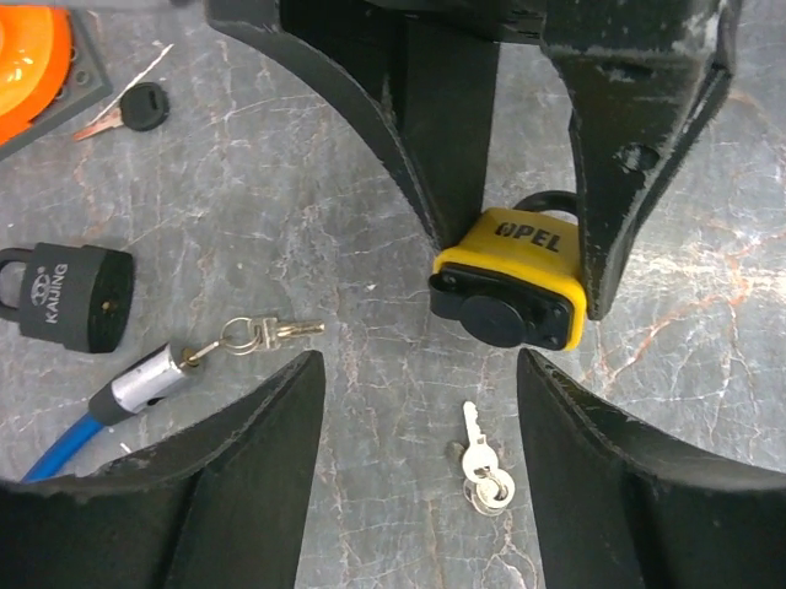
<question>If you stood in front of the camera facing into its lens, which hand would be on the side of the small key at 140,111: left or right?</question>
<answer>Right.</answer>
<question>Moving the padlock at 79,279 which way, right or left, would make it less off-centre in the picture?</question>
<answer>Right.</answer>
